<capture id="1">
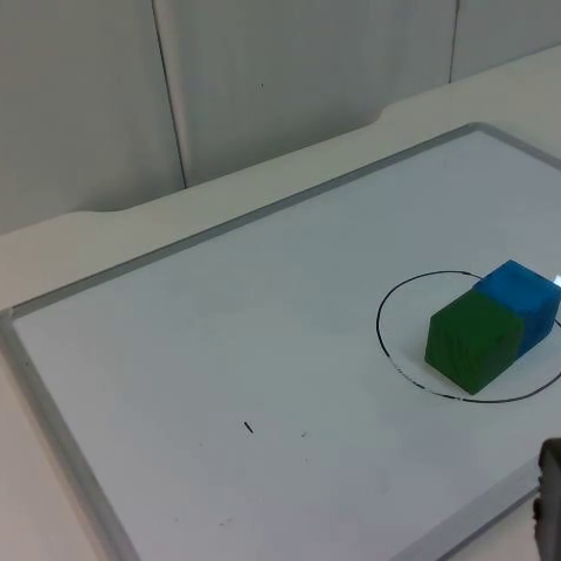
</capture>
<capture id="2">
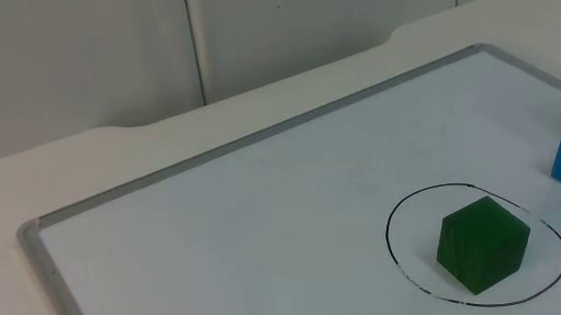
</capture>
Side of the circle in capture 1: right.
